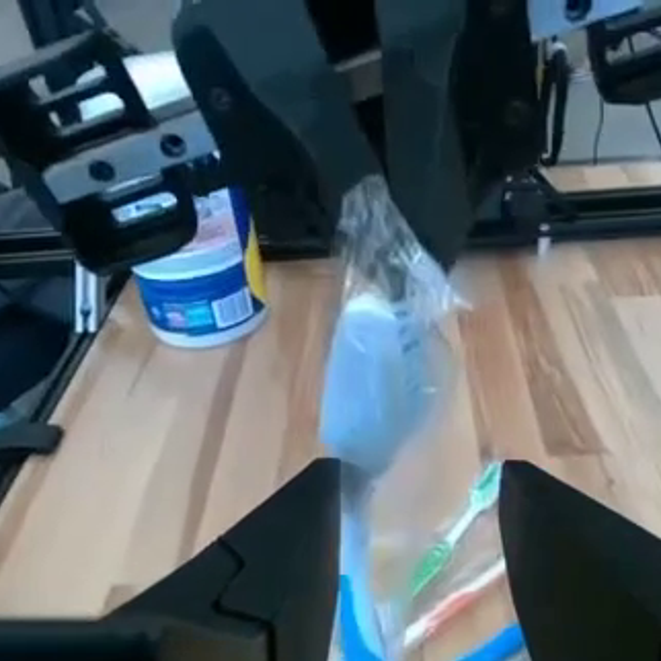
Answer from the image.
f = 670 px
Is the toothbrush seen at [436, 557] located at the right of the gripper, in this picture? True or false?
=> True
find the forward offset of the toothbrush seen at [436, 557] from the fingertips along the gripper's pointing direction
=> Approx. 8.6 in
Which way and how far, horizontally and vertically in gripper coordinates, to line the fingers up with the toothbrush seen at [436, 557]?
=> Right 1.3 in / down 6.9 in
